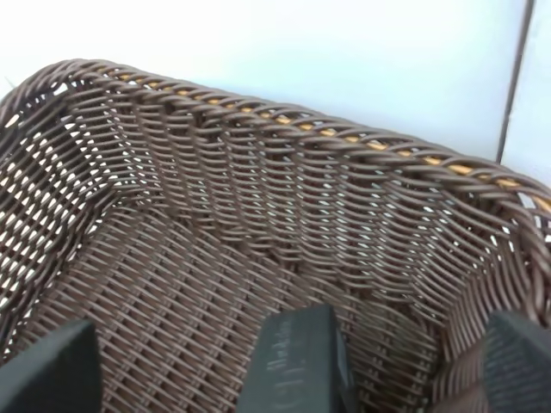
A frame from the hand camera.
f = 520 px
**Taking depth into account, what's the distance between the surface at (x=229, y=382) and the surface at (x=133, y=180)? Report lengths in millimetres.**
142 millimeters.

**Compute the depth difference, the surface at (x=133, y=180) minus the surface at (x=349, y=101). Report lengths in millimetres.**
49 millimeters.

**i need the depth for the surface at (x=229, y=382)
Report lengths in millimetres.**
283 millimeters.

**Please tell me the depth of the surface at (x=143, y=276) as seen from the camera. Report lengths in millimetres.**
327 millimeters.

